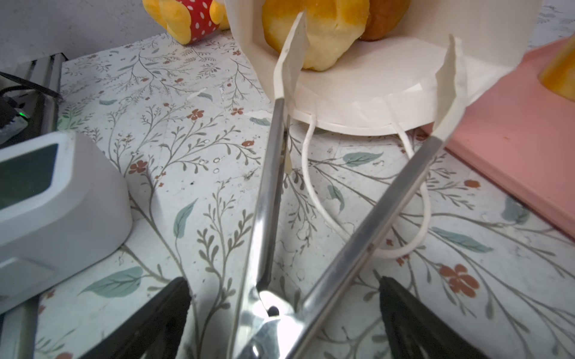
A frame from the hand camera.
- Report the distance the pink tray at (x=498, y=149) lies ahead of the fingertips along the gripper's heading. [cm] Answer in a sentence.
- The forward distance from the fingertips along the tool axis to the pink tray at (x=498, y=149) is 7.7 cm.
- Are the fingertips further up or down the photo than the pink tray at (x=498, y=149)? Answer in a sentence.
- In the photo, the fingertips appear further down.
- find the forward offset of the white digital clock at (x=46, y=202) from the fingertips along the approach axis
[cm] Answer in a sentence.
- Along the tool axis, the white digital clock at (x=46, y=202) sits beyond the tool tip by 1.8 cm.
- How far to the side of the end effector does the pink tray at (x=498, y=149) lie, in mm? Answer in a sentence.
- Lining my fingers up with the pink tray at (x=498, y=149) takes a sideways move of 159 mm right.
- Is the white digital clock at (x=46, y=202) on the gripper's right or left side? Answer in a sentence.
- To reach the white digital clock at (x=46, y=202), the hand has to go left.
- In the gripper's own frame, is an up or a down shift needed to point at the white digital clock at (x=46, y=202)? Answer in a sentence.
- To aim directly at the white digital clock at (x=46, y=202), the end effector must shift, in its own frame, up.
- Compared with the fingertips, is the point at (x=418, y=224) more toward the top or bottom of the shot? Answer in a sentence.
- The point at (x=418, y=224) is nearer the top of the shot than the fingertips.
